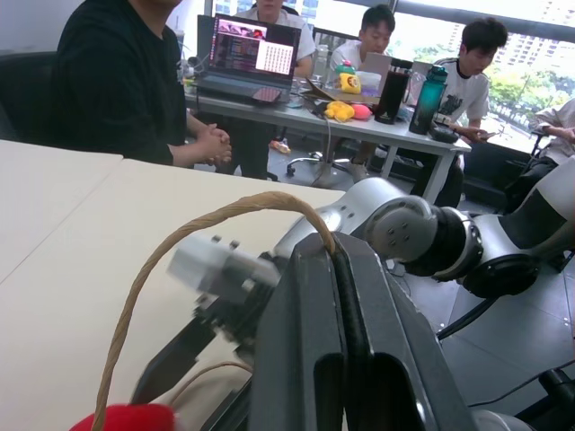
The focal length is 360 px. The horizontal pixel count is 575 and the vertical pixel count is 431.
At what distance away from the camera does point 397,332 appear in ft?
0.20

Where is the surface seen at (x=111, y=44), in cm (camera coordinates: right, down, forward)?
(-39.2, -38.7, 78.4)

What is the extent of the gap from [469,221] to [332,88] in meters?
0.99

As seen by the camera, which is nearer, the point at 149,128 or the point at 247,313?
the point at 247,313

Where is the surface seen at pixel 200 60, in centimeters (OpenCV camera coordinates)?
(-28.0, -50.8, 114.1)

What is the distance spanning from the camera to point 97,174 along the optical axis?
0.59m

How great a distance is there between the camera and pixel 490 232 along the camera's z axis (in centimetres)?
32.7

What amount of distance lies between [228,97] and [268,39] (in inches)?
8.58

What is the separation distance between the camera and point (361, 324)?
0.203ft

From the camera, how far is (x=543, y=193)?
307 mm

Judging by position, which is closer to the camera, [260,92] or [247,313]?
[247,313]

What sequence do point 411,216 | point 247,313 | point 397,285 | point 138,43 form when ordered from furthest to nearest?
point 138,43, point 411,216, point 247,313, point 397,285

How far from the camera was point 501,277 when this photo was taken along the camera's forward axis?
310 mm

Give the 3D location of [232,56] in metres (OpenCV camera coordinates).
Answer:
(-0.170, -0.497, 1.087)

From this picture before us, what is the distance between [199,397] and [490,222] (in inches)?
11.83

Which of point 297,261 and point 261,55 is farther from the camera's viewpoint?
point 261,55

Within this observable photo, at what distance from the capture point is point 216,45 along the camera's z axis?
1072 mm

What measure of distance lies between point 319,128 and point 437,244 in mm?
791

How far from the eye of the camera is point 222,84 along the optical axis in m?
1.04

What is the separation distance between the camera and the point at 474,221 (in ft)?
1.09

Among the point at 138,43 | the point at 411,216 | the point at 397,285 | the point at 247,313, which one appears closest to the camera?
the point at 397,285

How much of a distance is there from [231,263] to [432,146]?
1.02 metres

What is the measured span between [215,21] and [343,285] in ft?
3.82
